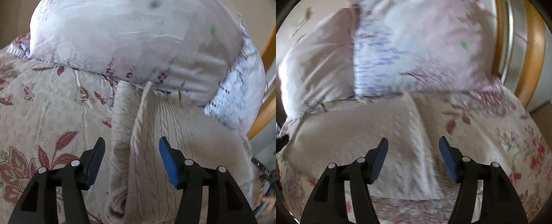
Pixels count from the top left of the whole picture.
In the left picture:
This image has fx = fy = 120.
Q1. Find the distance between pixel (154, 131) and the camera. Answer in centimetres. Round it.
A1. Around 19 cm.

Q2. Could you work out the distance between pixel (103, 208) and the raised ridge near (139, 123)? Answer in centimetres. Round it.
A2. Around 12 cm.

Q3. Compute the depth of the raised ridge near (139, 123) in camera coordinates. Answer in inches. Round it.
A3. Around 7 in.

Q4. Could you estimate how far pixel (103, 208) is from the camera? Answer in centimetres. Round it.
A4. Around 9 cm.

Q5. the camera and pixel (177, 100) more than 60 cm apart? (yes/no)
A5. No.

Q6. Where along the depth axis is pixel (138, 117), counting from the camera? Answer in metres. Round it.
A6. Around 0.18 m.

